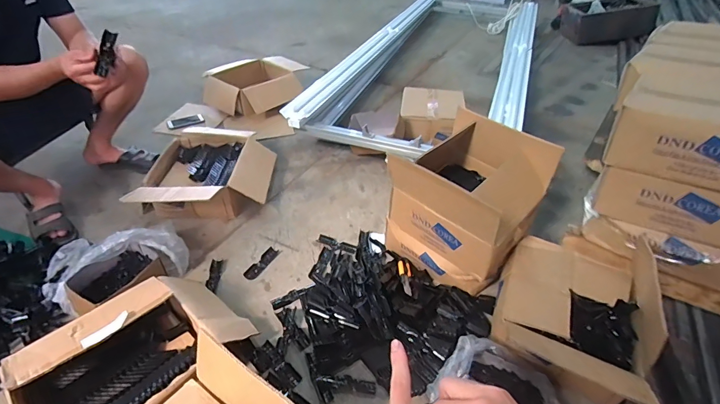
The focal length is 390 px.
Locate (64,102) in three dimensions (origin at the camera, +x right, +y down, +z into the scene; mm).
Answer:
(-1023, -344, 1345)

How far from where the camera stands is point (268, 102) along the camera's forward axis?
5.922 feet

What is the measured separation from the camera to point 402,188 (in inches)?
39.37

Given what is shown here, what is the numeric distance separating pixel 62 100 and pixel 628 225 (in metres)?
1.756

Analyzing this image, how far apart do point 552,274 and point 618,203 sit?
0.224 m

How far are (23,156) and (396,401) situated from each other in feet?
5.100

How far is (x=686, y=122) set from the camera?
751 millimetres

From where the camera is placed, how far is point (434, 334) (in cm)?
92.2

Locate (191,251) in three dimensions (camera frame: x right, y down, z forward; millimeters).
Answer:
(-513, 150, 1187)

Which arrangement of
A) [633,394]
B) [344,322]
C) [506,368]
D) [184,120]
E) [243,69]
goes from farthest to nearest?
[243,69]
[184,120]
[344,322]
[506,368]
[633,394]

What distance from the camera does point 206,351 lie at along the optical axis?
68.7 cm

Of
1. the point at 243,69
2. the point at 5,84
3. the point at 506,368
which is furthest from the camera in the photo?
the point at 243,69

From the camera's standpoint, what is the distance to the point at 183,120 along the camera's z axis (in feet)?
5.824

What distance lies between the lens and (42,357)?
2.436 ft

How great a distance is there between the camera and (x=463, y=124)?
1102 millimetres

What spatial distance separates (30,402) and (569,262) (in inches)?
48.69

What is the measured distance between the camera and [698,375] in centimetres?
88.9

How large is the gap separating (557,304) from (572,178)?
844 mm

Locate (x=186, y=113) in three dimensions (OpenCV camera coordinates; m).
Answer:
(-0.807, -0.410, 1.808)

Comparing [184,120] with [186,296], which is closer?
[186,296]

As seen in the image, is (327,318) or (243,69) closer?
(327,318)

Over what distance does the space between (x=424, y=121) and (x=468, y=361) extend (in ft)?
3.372

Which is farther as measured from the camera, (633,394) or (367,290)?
(367,290)
